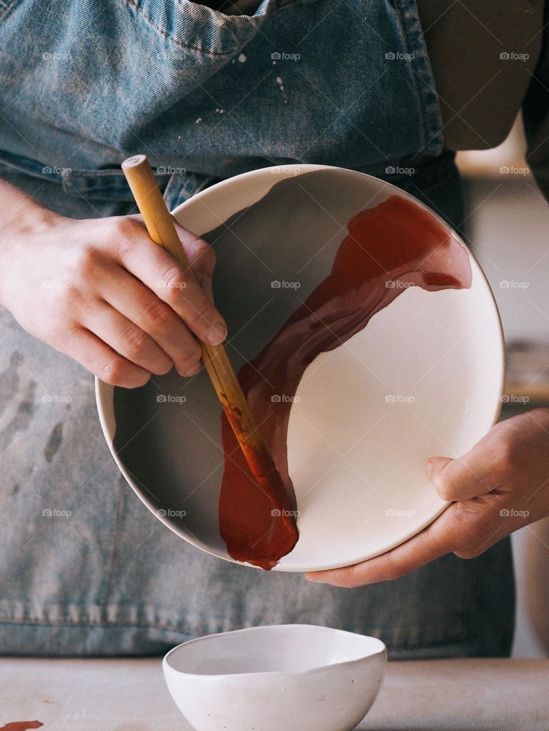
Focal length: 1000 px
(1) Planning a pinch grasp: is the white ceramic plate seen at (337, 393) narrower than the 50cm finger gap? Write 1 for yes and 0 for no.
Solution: 1
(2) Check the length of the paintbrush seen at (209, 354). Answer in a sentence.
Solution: It's 22.8cm long.
